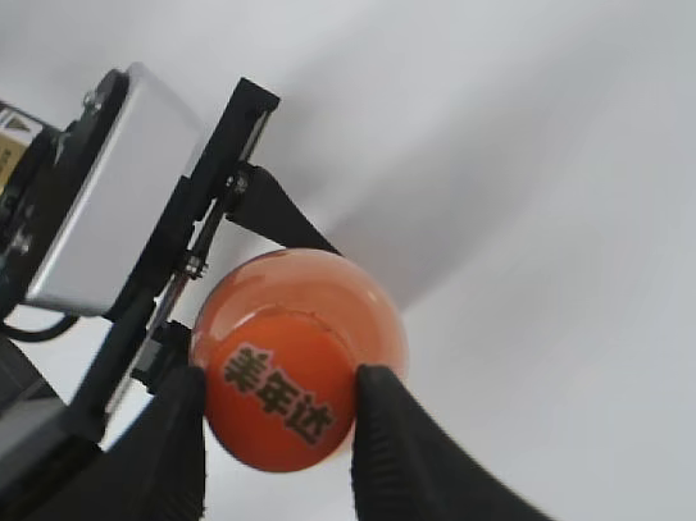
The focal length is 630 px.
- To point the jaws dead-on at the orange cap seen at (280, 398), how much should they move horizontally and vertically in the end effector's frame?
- left: 1 millimeter, then up: 8 millimeters
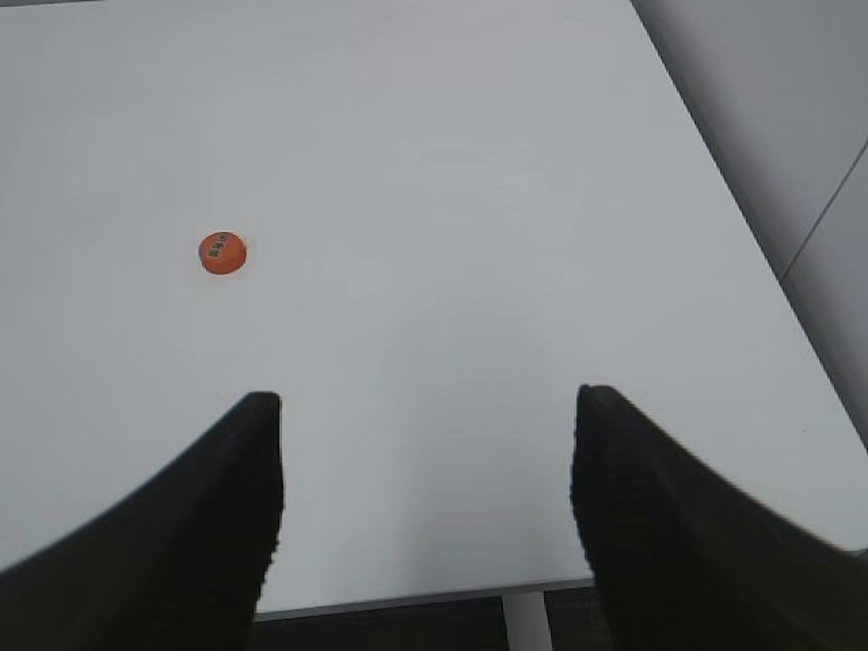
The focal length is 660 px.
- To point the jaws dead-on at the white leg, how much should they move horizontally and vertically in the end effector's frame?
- right: 53 millimeters, then down: 237 millimeters
